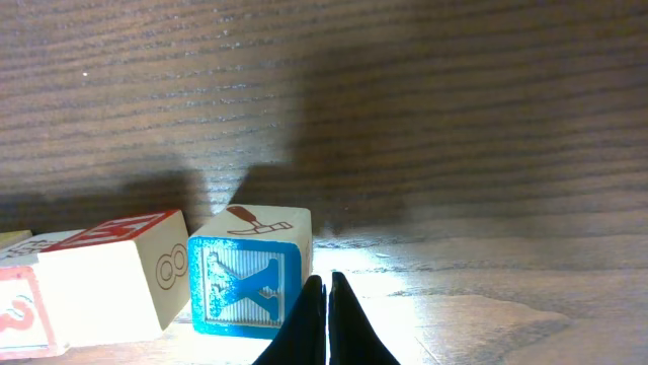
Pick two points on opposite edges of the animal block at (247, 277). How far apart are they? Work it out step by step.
Actual span ≈ 3.9 cm
Edge pixels: (244, 335), (252, 206)
Span in pixels = √((252 − 244)² + (335 − 206)²) = 129 px
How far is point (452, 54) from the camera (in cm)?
9.9
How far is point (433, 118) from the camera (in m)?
0.104
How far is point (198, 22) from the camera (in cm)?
10.3
